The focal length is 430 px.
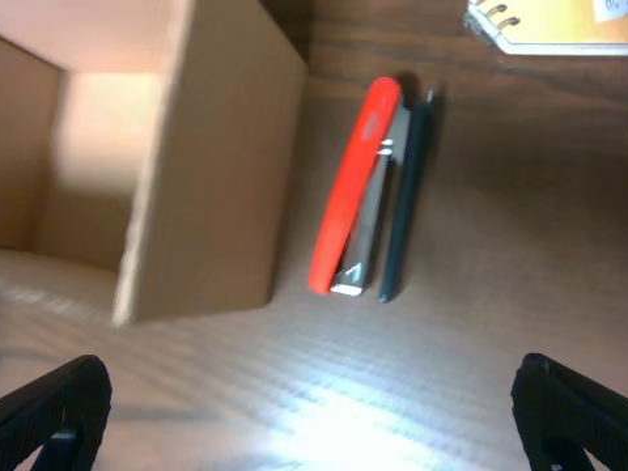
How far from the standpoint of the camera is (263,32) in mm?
181

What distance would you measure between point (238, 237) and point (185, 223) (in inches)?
1.54

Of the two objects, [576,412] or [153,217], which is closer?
[576,412]

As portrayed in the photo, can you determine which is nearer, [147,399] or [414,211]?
[414,211]

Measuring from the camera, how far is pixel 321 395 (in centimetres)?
21.2

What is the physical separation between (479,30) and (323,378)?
7.21 inches

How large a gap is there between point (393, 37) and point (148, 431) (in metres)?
0.256

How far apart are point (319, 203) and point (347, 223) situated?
1.26 inches

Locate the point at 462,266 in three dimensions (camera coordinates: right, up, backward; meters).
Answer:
(0.067, -0.014, -0.194)

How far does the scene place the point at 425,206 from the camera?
0.662 ft

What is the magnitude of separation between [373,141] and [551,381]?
13.2 cm

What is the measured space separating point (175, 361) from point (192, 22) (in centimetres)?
18.1

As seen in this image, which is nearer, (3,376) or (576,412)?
(576,412)

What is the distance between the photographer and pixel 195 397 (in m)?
0.236

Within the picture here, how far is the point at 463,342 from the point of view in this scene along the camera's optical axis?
19.1cm

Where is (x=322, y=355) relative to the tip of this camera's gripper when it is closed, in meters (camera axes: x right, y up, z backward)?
(0.006, -0.026, -0.118)

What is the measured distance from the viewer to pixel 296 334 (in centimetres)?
21.9

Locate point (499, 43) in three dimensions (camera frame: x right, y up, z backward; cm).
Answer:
(8.4, 8.7, -19.2)

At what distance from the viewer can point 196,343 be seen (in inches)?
9.40

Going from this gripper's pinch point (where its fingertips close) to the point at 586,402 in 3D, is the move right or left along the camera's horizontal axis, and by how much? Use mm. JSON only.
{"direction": "right", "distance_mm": 48}

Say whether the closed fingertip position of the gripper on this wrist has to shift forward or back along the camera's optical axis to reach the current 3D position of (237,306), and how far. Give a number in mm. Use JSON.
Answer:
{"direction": "forward", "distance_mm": 102}

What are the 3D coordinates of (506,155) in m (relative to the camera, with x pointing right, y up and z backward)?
(0.086, 0.036, -0.191)

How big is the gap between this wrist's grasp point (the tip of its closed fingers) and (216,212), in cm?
9.3

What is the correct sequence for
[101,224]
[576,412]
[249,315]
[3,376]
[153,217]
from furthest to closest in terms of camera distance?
[3,376] > [101,224] > [249,315] > [153,217] > [576,412]

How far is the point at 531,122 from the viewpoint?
18.9 cm

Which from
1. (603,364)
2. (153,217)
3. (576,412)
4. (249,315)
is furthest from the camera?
(249,315)

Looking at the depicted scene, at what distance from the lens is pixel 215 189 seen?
6.53 inches
